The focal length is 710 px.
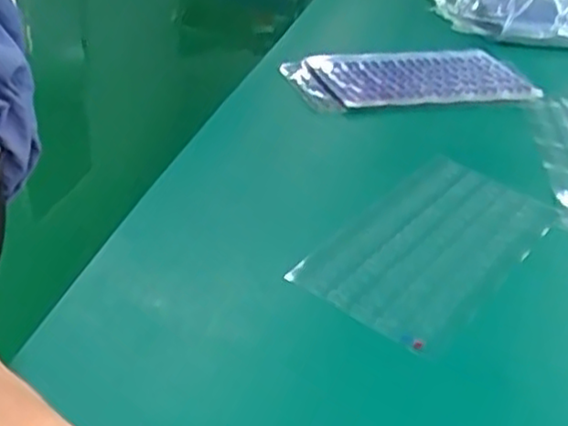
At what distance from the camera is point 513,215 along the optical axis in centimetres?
32.9

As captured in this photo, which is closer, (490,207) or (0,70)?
(0,70)

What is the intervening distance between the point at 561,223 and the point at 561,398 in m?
0.10

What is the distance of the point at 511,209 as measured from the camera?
0.33m

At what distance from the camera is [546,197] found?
0.34 m

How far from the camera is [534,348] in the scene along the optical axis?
0.27 metres

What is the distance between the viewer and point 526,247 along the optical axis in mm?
307

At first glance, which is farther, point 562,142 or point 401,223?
point 562,142

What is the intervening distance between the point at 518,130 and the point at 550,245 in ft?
0.35

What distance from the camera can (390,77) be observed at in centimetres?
43.0

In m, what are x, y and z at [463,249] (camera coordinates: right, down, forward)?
(0.075, 0.015, 0.302)

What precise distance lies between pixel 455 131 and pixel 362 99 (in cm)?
5.4

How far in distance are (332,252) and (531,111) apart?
186 millimetres

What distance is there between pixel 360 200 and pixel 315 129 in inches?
2.22

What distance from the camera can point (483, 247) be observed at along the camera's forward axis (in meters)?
0.30

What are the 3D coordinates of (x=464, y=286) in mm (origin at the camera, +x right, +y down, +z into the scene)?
(71, 29, 284)

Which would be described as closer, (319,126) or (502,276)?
(502,276)

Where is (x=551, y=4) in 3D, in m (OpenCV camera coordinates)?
(0.198, -0.155, 0.536)

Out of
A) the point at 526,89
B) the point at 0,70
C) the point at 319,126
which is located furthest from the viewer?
the point at 526,89

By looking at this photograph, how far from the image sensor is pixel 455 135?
38.5 cm

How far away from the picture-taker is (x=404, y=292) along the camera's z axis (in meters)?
0.28

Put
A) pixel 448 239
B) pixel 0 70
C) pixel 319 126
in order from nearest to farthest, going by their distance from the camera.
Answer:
pixel 0 70
pixel 448 239
pixel 319 126
